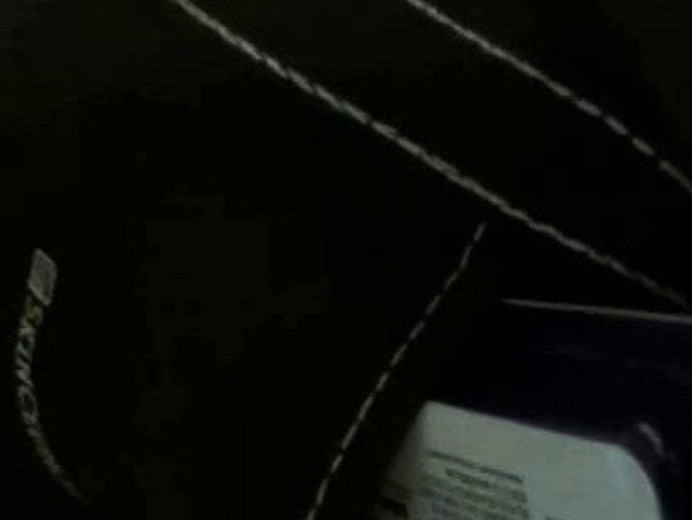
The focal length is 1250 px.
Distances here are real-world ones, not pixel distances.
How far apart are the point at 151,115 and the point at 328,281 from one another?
2.07 inches

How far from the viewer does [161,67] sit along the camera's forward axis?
0.803ft

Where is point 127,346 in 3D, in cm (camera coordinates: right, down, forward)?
(-4.1, 1.7, 25.7)

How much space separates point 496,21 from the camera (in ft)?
0.638

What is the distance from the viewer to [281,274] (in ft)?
0.743

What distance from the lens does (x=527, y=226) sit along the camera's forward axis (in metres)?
0.195

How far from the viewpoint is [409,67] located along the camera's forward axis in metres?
0.205

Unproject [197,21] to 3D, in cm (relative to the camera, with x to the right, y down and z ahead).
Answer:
(-2.5, -4.2, 23.7)

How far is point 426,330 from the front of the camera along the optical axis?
206mm

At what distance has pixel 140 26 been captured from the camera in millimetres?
249

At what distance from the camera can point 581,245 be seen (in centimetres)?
18.9

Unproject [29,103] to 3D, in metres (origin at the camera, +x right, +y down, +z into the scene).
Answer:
(-0.063, -0.031, 0.276)

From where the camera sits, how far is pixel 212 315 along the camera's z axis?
238mm
